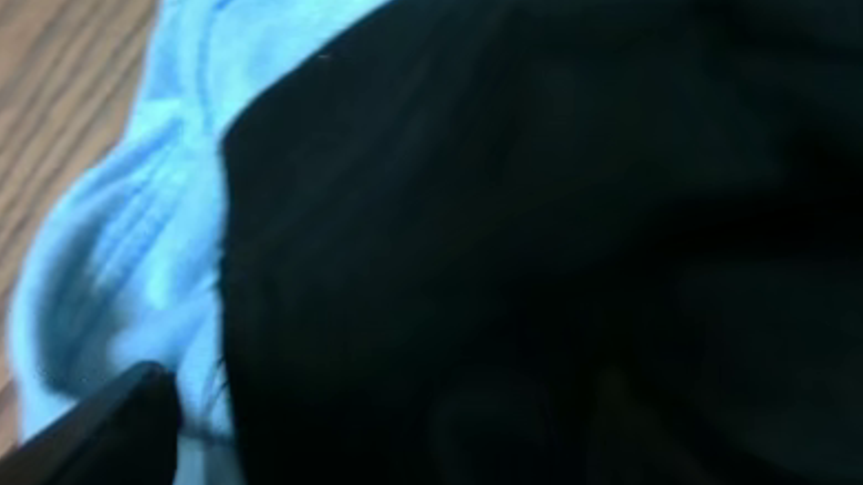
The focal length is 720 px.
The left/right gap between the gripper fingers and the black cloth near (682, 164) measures 4.5 centimeters to the right.
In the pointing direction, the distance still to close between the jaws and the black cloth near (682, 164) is 2.5 centimeters.
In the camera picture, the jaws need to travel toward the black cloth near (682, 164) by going up.
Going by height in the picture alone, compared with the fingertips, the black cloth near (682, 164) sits higher.
